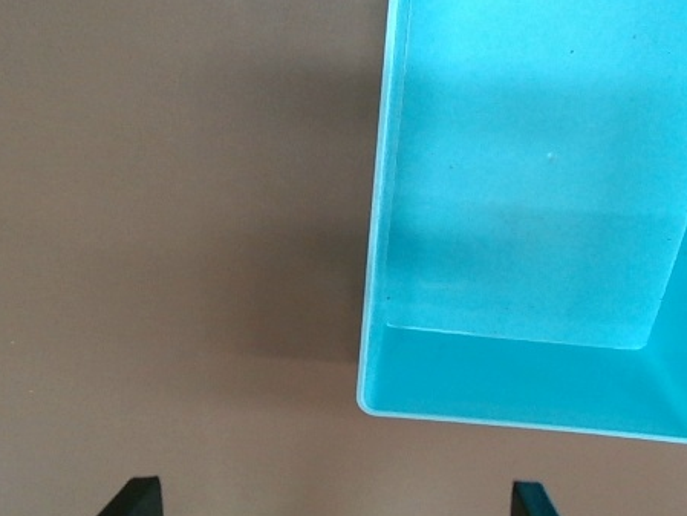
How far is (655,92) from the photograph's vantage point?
1.264 feet

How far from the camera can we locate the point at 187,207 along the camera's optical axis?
17.80 inches

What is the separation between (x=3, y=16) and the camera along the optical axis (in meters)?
0.409

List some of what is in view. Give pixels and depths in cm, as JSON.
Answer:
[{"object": "blue box", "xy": [577, 172], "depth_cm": 41.2}]

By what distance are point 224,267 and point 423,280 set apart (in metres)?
0.156

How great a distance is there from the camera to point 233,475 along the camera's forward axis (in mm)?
560

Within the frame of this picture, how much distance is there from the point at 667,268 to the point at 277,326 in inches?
12.13

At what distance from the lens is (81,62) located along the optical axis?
41.6 centimetres

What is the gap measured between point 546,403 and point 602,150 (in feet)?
0.593

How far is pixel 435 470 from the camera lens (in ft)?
1.763

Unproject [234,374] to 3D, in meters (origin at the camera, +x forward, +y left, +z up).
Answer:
(0.511, 0.093, -0.100)

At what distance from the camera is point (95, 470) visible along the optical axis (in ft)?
1.880

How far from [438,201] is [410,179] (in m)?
0.026

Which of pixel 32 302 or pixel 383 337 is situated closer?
pixel 383 337

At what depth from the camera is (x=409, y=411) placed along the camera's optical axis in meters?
0.386

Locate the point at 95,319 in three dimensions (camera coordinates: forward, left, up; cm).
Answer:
(50.1, 20.4, -5.1)

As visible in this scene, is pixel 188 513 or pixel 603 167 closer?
pixel 603 167

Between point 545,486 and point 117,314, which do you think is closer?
point 117,314
